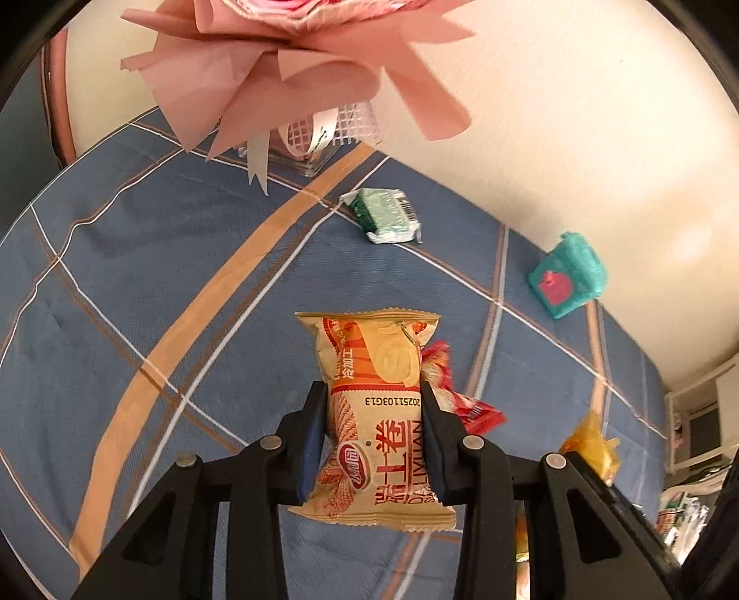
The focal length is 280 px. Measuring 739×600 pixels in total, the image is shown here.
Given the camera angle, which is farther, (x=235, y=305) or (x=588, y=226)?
(x=588, y=226)

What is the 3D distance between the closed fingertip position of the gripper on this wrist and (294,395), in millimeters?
77

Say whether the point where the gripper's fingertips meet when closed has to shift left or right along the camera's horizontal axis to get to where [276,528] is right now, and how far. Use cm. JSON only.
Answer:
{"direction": "left", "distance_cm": 2.1}

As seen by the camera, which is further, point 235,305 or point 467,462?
point 235,305

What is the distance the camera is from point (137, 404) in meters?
0.14

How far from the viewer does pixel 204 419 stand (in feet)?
0.52

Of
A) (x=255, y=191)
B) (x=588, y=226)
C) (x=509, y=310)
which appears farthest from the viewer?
(x=588, y=226)

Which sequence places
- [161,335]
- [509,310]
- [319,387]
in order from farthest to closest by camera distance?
[509,310], [161,335], [319,387]

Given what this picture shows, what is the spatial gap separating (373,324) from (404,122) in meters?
0.34

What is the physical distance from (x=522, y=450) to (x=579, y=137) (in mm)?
371

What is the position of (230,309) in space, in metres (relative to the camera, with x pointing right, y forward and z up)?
(-0.105, 0.198, 0.006)

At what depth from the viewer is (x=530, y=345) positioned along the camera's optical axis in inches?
10.71

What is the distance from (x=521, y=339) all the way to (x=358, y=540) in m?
0.25

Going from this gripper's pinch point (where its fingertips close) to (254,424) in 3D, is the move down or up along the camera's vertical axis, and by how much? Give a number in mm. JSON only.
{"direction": "down", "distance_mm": 37}

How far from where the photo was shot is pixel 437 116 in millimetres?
176

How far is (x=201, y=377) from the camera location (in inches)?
6.67

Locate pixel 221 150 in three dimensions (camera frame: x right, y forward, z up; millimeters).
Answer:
(-107, 159, 121)

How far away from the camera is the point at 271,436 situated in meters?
0.08

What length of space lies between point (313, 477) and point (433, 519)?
5.2 centimetres

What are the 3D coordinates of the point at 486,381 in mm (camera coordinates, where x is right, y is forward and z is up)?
(106, 235, -57)

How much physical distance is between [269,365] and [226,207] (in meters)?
0.16

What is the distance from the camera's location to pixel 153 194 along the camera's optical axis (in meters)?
0.22

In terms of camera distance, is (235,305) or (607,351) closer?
(235,305)

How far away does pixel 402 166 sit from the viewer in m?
0.36

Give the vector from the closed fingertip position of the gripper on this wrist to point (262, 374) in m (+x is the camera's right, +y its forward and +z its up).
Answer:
(-0.074, 0.055, -0.005)

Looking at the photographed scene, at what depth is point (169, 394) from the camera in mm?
156

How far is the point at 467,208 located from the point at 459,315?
18.5cm
